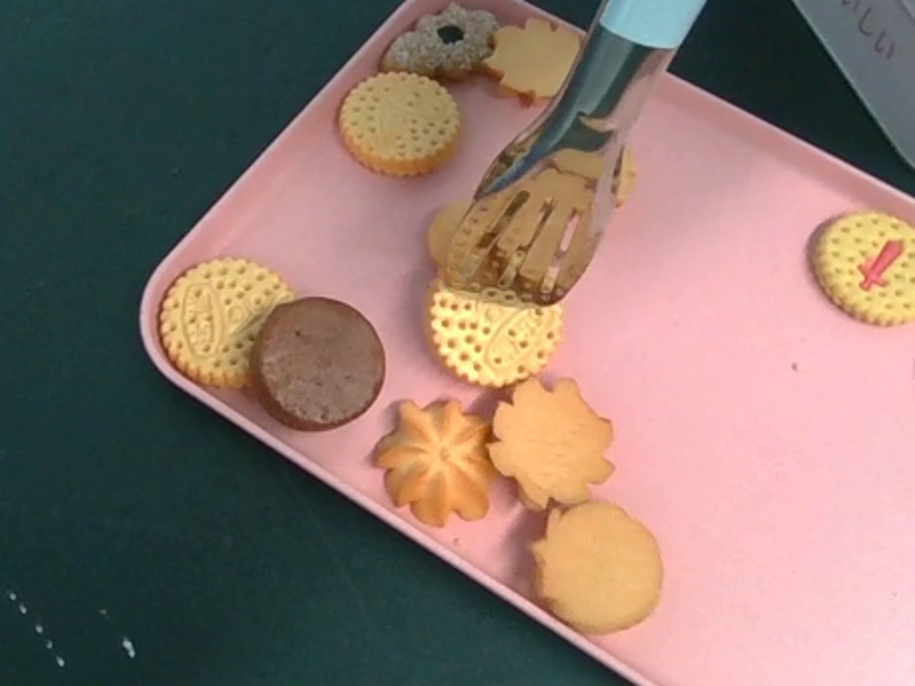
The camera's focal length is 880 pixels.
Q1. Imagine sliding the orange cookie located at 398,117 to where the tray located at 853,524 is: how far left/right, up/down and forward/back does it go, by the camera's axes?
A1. Right 156 millimetres, down 150 millimetres and back 48 millimetres.

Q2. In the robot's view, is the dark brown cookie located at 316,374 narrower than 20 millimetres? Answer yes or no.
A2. No.

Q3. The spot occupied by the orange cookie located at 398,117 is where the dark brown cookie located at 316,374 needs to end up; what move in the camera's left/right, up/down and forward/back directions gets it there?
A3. Right 24 millimetres, up 99 millimetres and forward 59 millimetres.

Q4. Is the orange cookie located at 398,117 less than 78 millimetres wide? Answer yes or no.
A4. Yes.

